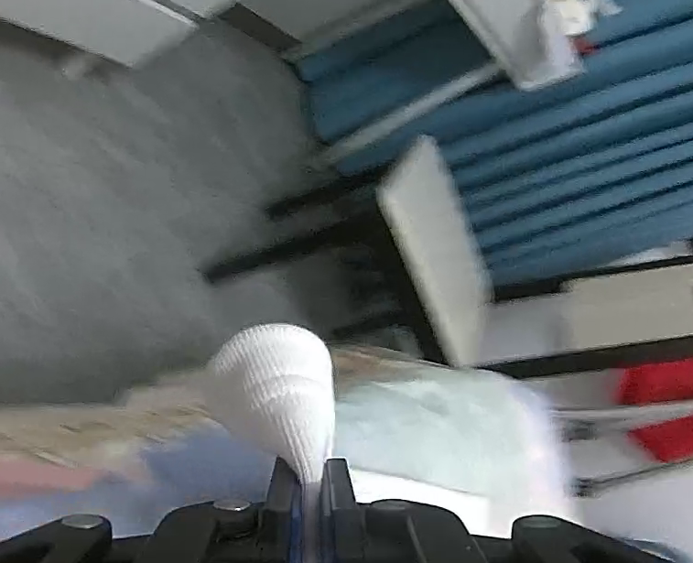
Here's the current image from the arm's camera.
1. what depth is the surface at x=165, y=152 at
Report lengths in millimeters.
1416mm
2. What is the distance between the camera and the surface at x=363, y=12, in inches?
78.3in
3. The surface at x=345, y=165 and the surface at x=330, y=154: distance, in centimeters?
6.4cm
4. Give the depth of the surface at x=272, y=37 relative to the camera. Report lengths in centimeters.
195.8cm
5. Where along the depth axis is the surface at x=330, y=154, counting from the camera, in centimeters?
199.0cm
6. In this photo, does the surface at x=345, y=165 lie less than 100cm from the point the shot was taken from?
No
